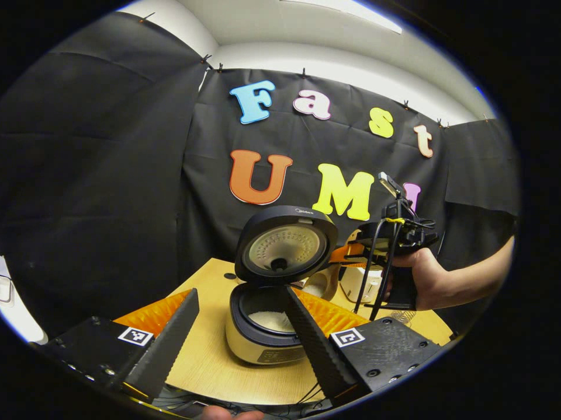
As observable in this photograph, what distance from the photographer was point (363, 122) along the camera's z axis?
0.886 metres

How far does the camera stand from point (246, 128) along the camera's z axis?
86.4 centimetres

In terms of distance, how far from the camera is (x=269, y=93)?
0.847m

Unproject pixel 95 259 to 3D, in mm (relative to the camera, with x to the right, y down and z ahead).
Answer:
(-724, 229, 440)

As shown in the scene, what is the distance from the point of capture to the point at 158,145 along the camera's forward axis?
659 mm

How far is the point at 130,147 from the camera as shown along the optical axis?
0.530m

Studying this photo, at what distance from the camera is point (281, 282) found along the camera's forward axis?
0.452 meters

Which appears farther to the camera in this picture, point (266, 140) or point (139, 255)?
point (266, 140)

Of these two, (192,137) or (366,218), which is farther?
(366,218)

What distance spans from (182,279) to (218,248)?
1.039 ft

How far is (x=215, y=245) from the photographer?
2.965 ft

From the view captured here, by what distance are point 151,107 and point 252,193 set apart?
2.245 ft

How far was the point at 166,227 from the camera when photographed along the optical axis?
0.789 metres

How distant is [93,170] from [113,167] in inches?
3.58

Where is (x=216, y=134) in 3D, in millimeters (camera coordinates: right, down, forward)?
(-313, -446, 844)

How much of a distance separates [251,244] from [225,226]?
1.837ft

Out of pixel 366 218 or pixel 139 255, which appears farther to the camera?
pixel 366 218

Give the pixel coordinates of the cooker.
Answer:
(266, 326)
